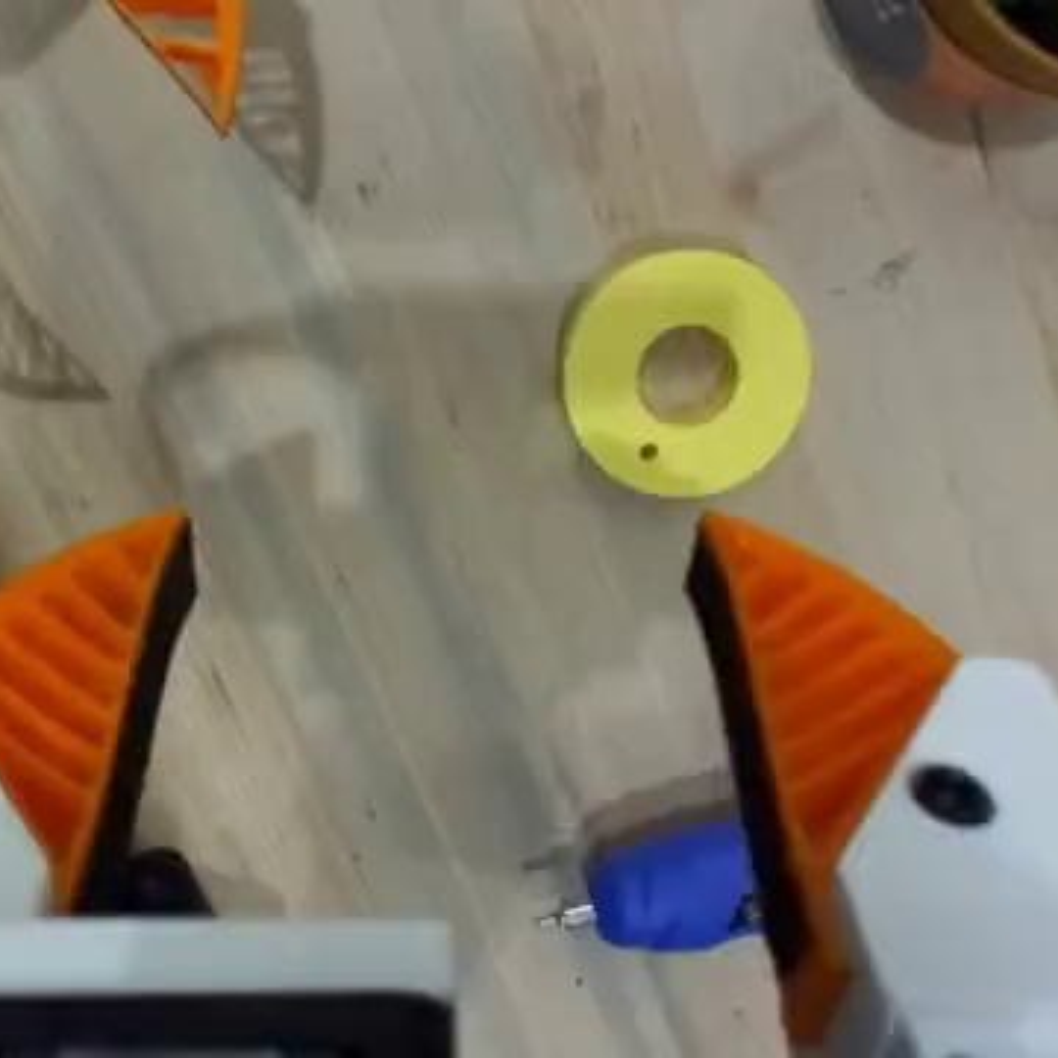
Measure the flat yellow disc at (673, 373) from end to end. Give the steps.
Actual size: about 8.9 cm
Endpoints: (562, 373), (809, 373)
Size in the image = 809 - 562 = 247 px
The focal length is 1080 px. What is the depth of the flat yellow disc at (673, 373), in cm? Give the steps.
Distance = focal length * actual size / size in the image = 1080 * 8.9 / 247 = 38.9 cm
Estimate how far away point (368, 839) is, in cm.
43.8
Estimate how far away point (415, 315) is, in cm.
39.1
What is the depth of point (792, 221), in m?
0.388
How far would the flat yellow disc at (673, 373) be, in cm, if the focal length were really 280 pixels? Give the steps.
Distance = focal length * actual size / size in the image = 280 * 8.9 / 247 = 10.1 cm
